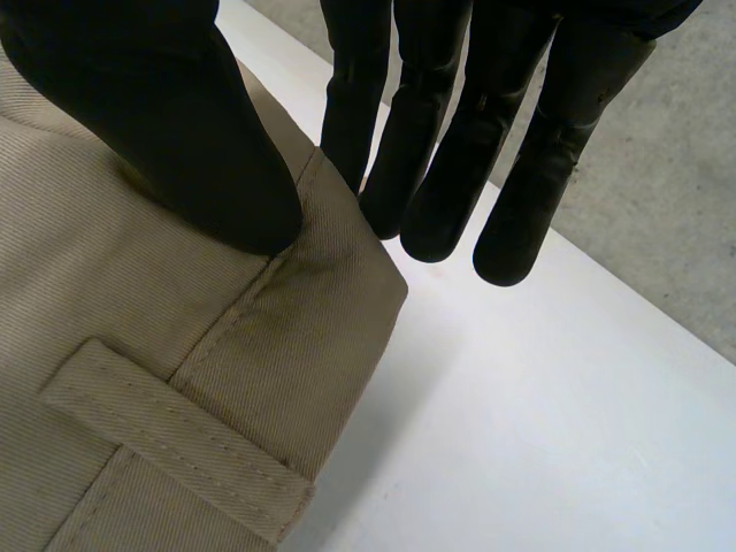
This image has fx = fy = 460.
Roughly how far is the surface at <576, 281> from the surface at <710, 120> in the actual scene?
9.0 in

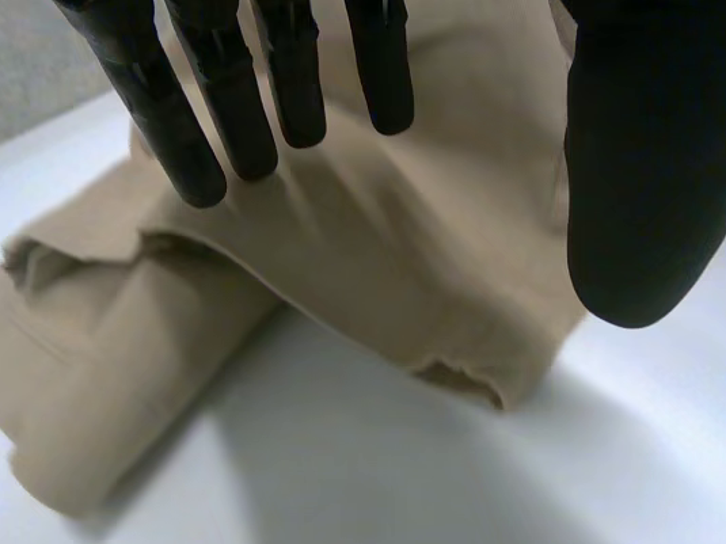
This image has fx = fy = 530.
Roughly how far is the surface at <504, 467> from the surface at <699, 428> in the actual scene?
3.8 in

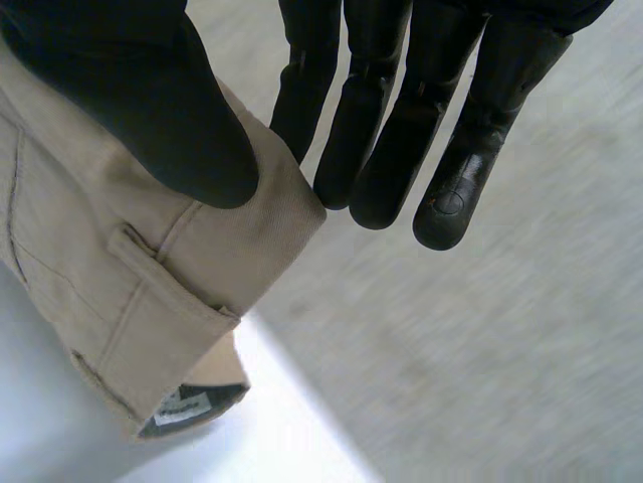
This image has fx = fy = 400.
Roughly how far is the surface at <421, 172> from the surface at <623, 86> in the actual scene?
11.1 in

